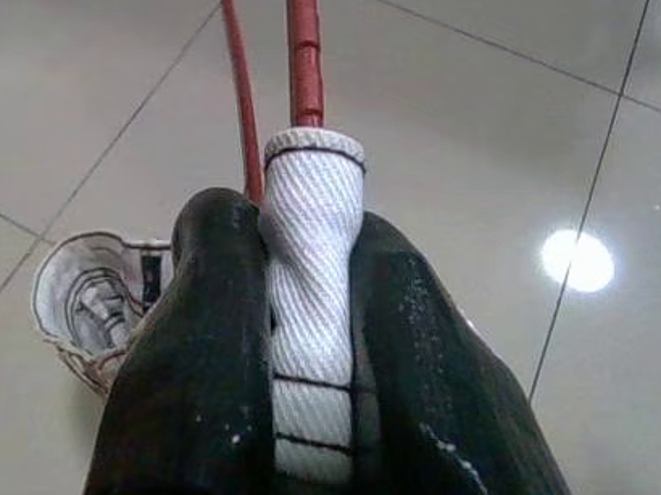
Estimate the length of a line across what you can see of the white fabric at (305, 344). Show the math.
Actual size ≈ 3.8 cm
Edge pixels: (299, 477), (315, 129)
Size in the image = √((315 - 299)² + (477 - 129)²) = 348 px
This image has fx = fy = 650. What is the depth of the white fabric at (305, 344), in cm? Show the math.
Distance = focal length × actual size / size in the image = 650 × 3.8 / 348 = 7.1 cm
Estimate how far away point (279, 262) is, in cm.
7.4
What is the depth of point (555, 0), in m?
0.966
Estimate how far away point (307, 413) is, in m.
0.065
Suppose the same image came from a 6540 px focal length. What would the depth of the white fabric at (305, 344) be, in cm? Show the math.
Distance = focal length × actual size / size in the image = 6540 × 3.8 / 348 = 71.4 cm
